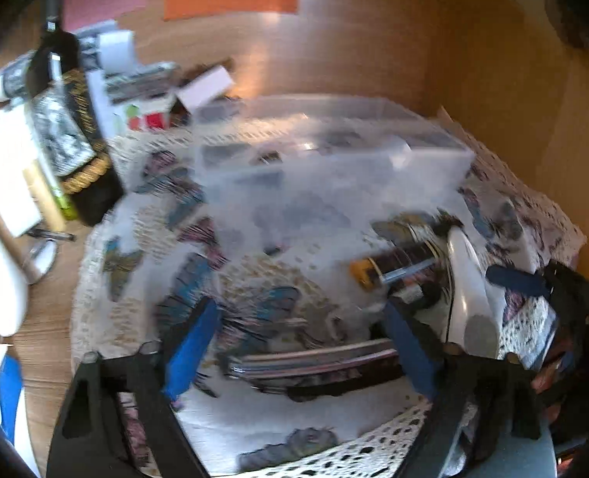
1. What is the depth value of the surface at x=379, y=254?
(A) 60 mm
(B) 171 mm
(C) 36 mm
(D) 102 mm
(B) 171 mm
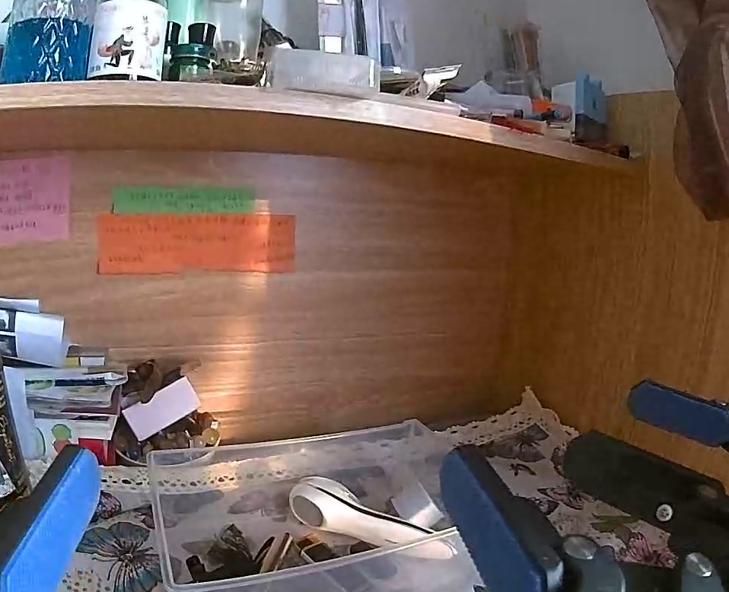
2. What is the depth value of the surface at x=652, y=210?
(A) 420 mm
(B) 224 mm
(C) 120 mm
(A) 420 mm
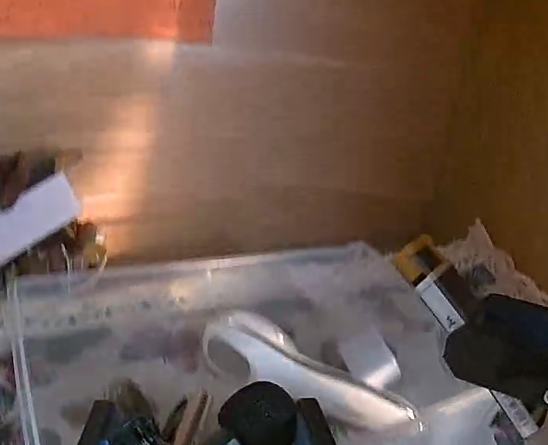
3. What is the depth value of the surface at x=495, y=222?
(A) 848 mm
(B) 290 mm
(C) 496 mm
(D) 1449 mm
(C) 496 mm
